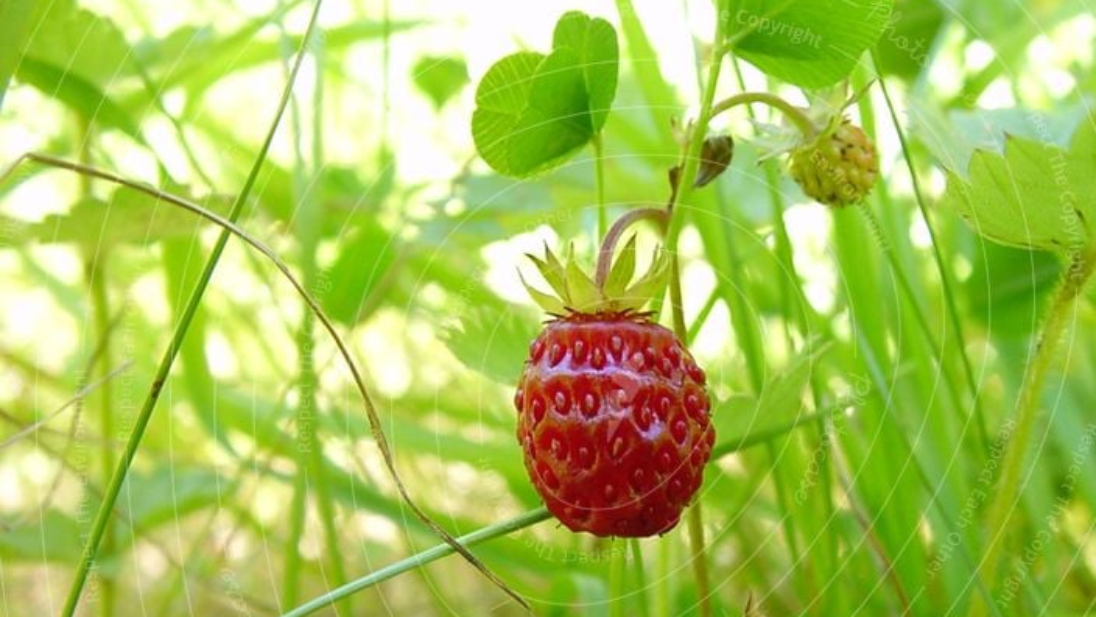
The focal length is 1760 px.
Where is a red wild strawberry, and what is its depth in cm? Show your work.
Pixel: (612, 407)
Opposite edges: (572, 260), (631, 535)
Apparent size = √((631 − 572)² + (535 − 260)²) = 281 px
True size ≈ 1.8 cm
Distance = focal length × true size / apparent size = 1760 × 1.8 / 281 = 11.3 cm
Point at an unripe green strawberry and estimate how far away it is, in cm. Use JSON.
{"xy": [836, 165], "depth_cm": 11.5}
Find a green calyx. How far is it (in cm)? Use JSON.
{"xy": [600, 285], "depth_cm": 11.0}
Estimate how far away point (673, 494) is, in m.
0.11
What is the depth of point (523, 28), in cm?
12.9
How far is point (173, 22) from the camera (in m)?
0.15
